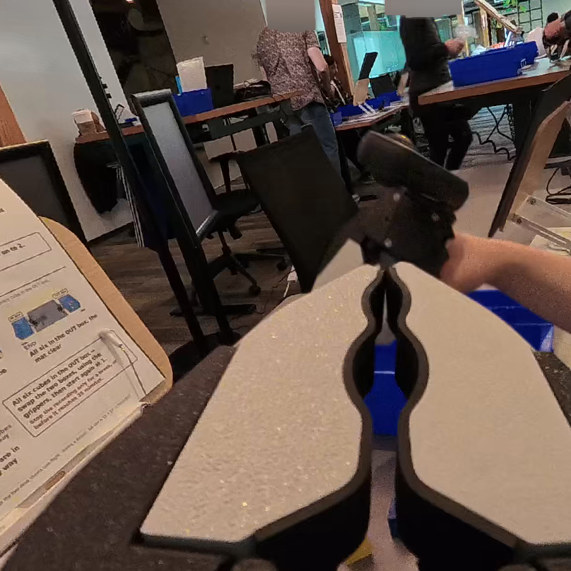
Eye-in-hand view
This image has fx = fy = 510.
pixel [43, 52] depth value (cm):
559.4
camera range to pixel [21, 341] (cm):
51.7
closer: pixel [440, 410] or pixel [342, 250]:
pixel [440, 410]
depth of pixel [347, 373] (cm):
9.0
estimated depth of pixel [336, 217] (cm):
168.8
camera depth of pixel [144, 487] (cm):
7.4
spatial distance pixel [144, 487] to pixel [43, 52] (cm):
632.8
